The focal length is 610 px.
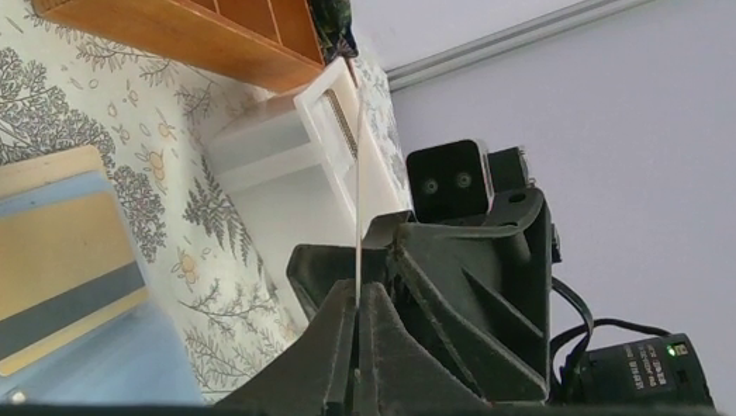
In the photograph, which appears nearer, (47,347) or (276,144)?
(47,347)

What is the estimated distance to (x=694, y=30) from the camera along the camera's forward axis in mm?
844

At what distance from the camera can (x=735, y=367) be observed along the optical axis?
71.3 cm

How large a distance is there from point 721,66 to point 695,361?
0.69m

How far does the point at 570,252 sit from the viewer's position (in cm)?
82.2

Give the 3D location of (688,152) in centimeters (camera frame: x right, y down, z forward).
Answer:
(42.7, -7.4, 80.2)

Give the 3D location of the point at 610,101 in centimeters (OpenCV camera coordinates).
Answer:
(34.5, -15.1, 86.3)

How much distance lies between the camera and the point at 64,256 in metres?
0.25

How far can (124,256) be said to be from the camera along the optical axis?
0.932 feet

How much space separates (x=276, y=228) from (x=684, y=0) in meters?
0.75

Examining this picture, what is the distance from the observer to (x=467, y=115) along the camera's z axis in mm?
943

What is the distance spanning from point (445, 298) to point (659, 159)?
740mm

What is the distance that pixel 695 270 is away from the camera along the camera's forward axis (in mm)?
758

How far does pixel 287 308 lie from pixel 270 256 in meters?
0.04

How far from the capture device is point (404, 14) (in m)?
0.86

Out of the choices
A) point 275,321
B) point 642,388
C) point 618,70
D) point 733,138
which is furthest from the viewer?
point 618,70

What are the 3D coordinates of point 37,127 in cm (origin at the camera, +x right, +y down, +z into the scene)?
(-14.5, -3.5, 26.4)

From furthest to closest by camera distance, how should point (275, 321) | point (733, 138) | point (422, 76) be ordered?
point (422, 76), point (733, 138), point (275, 321)

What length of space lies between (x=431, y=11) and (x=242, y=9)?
48.4 centimetres

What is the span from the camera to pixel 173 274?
0.32 meters

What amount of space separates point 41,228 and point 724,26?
0.89 meters

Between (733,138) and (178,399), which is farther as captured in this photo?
(733,138)
